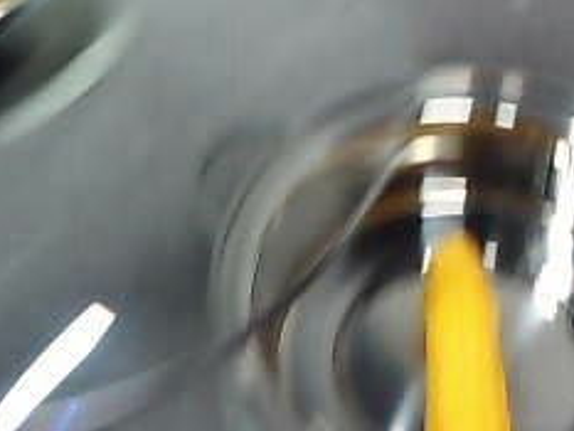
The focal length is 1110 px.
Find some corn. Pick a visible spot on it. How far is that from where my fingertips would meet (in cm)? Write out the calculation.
Where the fingertips would meet: pixel (324, 267), depth ≈ 13.4 cm
Corn: pixel (466, 365), depth ≈ 51.1 cm
Ahead = object depth - fingertip depth = 51.1 - 13.4 = 37.7 cm
Right of the fingertips ≈ 6.5 cm
Down from the fingertips ≈ 11.8 cm
Straight-line distance = √(ahead² + right² + down²) = √(37.7² + 6.5² + 11.8²) = 40.0 cm
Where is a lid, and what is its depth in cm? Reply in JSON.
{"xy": [161, 33], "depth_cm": 78.2}
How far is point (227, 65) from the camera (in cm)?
76.1
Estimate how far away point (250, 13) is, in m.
0.790
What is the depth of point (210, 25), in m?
0.785
